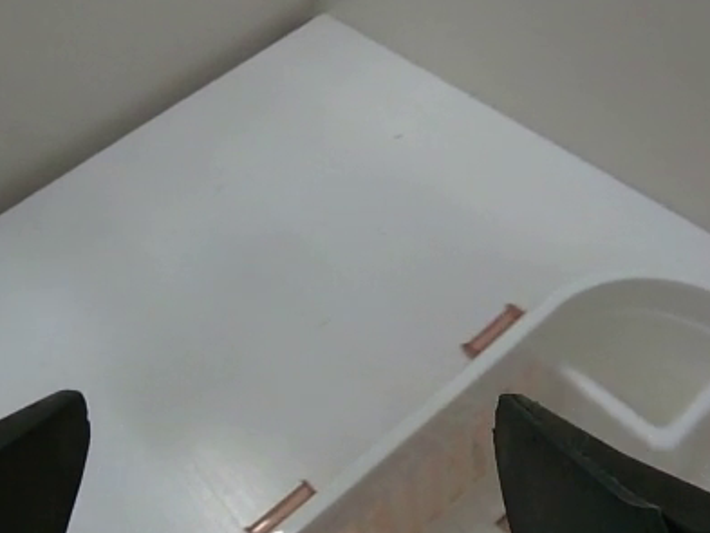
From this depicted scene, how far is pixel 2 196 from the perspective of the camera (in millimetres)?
790

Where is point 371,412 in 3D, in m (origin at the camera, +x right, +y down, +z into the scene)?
(0.013, 0.121, 0.583)

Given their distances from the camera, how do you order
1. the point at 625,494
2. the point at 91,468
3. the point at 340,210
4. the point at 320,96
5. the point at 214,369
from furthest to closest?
the point at 320,96
the point at 340,210
the point at 214,369
the point at 91,468
the point at 625,494

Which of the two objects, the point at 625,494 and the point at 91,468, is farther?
the point at 91,468

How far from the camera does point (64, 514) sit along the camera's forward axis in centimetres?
12.9

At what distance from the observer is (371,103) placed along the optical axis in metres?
0.823

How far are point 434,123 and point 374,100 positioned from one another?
0.263 ft

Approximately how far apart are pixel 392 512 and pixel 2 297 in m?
0.481

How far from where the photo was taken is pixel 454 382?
0.413 m

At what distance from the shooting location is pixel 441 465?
442 mm

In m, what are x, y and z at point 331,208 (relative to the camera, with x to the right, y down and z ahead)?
(-0.025, -0.058, 0.728)

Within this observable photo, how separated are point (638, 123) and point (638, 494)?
628 millimetres

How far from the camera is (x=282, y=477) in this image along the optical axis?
0.553 meters

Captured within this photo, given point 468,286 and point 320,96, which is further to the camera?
point 320,96

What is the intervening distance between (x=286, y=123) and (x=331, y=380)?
1.109 feet

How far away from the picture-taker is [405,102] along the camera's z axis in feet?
2.686

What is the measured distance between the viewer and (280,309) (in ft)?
2.154

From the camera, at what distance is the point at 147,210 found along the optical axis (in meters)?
0.752

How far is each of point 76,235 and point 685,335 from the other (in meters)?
0.583

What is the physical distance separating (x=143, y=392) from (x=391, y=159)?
350mm

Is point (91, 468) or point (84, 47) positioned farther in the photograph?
point (84, 47)

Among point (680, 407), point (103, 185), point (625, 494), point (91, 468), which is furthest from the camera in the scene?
point (103, 185)

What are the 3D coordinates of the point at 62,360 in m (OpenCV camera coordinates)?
(-0.274, 0.088, 0.643)
